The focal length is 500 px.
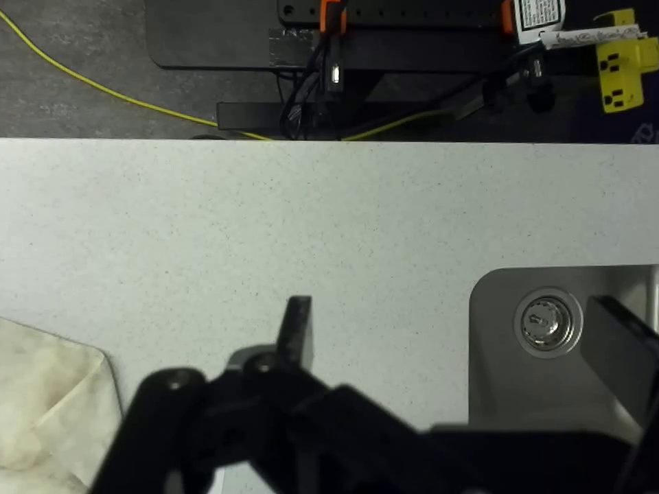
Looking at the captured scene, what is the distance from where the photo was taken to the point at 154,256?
58.5 cm

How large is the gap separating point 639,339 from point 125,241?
0.55 meters

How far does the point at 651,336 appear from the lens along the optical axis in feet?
0.41

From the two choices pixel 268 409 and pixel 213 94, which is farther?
pixel 213 94

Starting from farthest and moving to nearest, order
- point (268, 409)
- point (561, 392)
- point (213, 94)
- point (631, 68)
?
point (213, 94)
point (561, 392)
point (631, 68)
point (268, 409)

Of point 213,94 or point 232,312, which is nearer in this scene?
point 232,312

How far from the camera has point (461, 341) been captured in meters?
0.62

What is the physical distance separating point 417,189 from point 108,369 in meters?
0.41

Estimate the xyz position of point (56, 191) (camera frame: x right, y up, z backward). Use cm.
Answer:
(-30.2, 6.1, -57.0)

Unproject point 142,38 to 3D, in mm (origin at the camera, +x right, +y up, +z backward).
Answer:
(-542, 605, -1484)

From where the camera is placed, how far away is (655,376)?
0.12 metres

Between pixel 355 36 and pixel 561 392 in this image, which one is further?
pixel 561 392

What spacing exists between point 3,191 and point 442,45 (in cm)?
51.7

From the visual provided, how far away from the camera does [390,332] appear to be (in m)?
0.62

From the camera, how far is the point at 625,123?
1.19 metres

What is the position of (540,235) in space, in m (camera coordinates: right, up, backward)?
(0.264, 0.014, -0.620)

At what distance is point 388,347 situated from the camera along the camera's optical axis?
617 millimetres

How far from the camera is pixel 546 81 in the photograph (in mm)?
565

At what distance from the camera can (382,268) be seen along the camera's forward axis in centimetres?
60.9

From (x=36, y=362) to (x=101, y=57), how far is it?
1.18 m

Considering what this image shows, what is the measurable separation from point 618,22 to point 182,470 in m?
0.68

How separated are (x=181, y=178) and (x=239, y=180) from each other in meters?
0.07

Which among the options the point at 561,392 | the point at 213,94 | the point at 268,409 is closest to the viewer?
the point at 268,409
